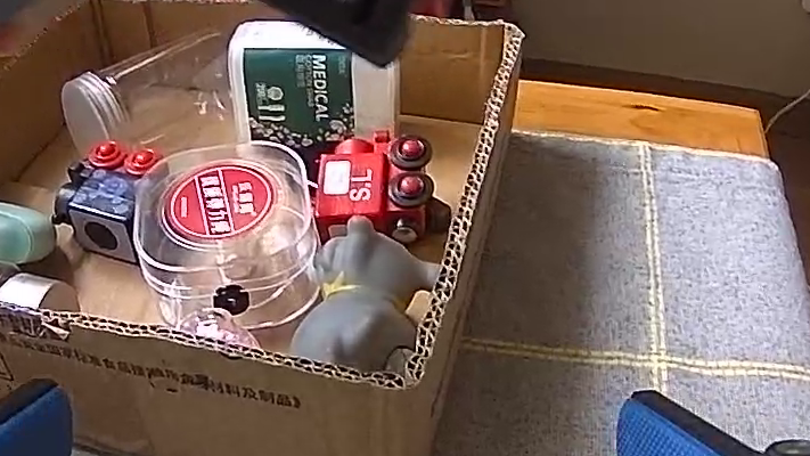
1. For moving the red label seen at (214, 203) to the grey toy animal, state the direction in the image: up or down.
down
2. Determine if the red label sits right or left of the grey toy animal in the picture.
left
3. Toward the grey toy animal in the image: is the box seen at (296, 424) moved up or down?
up
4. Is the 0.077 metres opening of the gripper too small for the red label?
no
